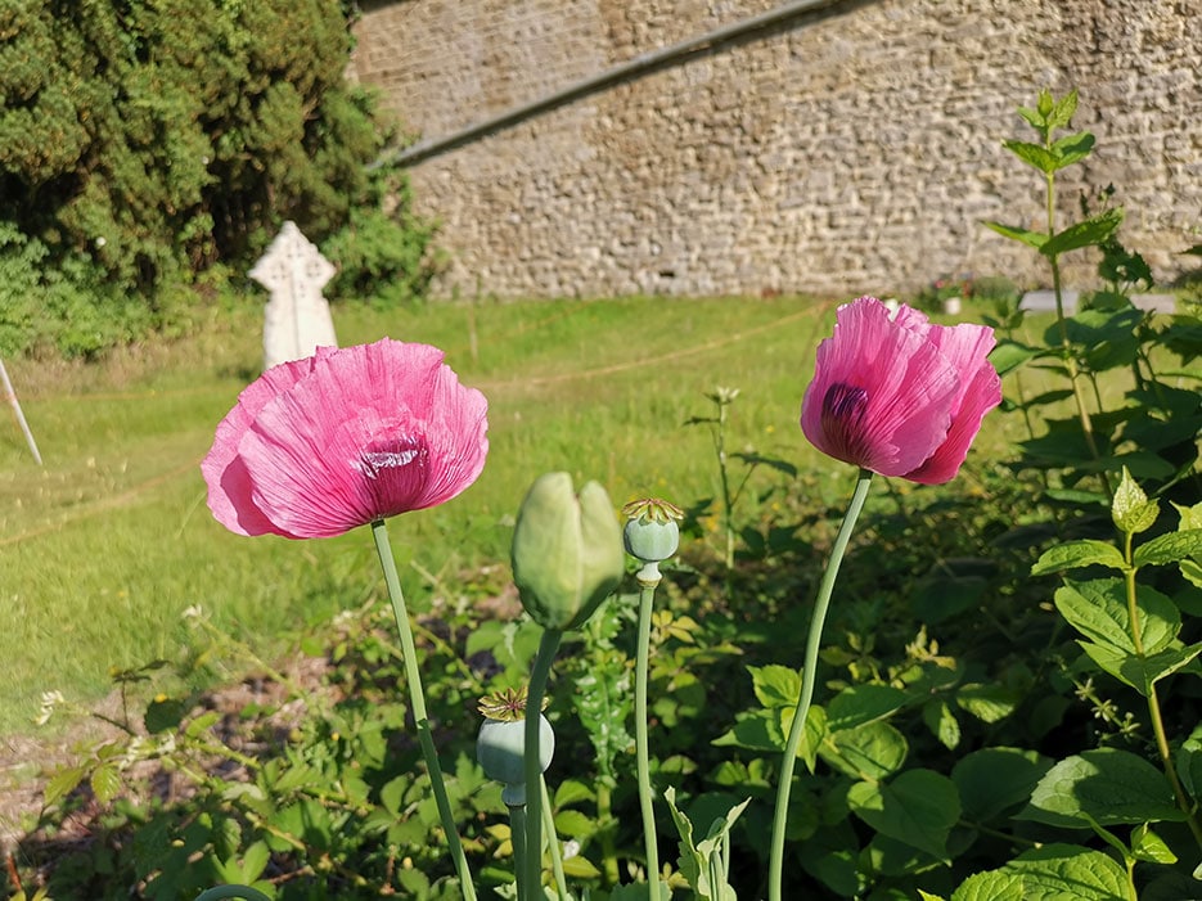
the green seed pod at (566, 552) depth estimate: 309 millimetres
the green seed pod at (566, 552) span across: 29 millimetres
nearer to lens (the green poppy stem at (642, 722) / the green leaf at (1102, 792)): The green poppy stem
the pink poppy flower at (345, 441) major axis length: 87 millimetres
